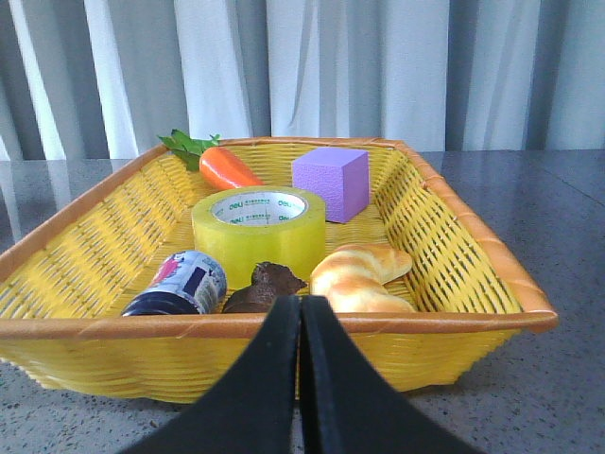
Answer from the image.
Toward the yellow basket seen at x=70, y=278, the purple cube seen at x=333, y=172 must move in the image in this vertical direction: down.
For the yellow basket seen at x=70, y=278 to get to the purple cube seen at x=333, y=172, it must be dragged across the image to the right.
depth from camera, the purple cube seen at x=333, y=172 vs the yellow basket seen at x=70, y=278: farther
